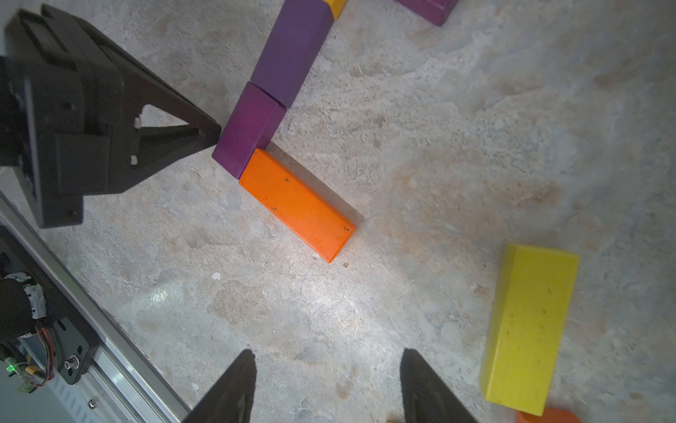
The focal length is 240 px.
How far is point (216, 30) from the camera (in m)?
0.19
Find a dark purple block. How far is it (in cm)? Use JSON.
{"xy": [304, 22], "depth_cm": 15.6}
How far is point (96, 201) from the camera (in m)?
0.25
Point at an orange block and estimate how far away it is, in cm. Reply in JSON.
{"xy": [282, 192], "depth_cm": 17.2}
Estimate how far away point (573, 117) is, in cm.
13.3
